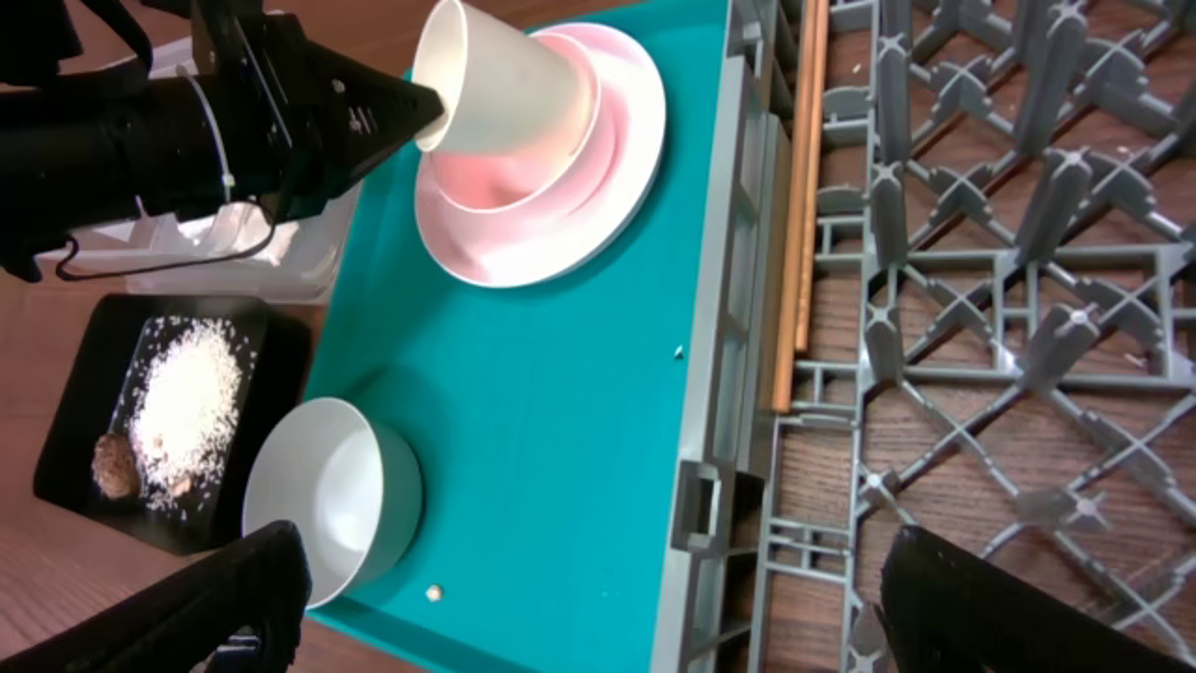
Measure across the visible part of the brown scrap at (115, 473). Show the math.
Physical size ≈ 6.1 cm
Edges: (115, 434), (115, 500)
Apparent size = 500 − 434 = 66 px
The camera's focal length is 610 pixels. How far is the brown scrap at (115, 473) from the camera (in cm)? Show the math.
Distance from the camera = focal length × physical size ÷ apparent size = 610 × 6.1 ÷ 66 = 56.4 cm
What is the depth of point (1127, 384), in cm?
22.5
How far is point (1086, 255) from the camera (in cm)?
24.3
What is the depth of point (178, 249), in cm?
52.8
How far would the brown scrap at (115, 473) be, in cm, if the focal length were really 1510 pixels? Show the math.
Distance from the camera = focal length × physical size ÷ apparent size = 1510 × 6.1 ÷ 66 = 139.6 cm
